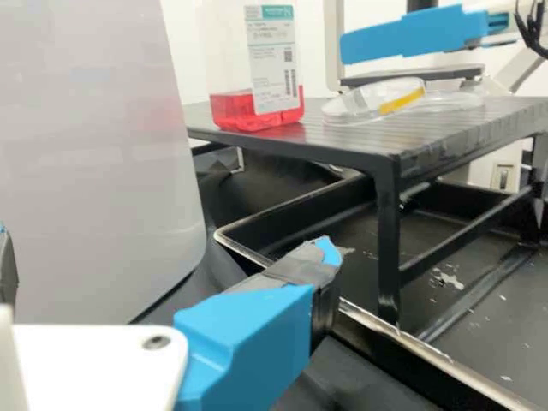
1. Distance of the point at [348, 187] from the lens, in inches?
20.6
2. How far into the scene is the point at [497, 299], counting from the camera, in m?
0.332
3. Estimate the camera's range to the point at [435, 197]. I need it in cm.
51.0
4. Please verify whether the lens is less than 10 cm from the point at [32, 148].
No
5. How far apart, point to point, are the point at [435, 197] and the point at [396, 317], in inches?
12.0
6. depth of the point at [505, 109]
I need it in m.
0.309
